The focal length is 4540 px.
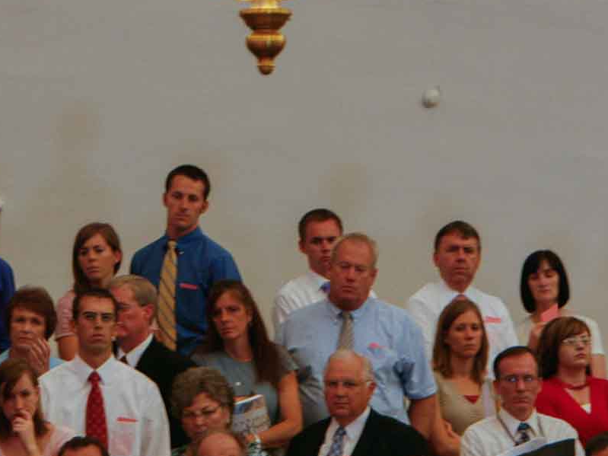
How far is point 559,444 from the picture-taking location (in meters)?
14.5

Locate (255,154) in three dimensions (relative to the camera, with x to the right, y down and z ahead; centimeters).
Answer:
(-20, -31, 1909)

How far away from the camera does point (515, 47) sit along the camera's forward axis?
1977 cm

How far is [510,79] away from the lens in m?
19.8

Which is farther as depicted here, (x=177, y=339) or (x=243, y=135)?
(x=243, y=135)

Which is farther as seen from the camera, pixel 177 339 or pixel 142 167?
pixel 142 167

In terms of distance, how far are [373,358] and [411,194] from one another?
4.36m

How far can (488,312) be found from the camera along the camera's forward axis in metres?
16.5

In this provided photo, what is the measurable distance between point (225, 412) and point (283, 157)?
5072mm

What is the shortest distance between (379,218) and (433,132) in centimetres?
51

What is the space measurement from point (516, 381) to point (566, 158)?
5.52 m

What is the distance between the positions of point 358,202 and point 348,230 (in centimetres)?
15

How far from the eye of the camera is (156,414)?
14.2 meters

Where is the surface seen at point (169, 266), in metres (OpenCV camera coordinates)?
(-0.48, 0.14, 16.06)

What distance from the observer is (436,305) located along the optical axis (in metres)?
16.4

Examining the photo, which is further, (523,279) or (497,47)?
(497,47)

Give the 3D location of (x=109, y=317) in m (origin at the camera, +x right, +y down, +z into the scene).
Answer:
(-0.61, 0.28, 14.30)

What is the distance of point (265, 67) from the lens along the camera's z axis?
9.08 m

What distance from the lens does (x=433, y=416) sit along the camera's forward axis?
15217mm

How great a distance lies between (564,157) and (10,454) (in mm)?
6359

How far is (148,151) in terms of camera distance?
18.9m
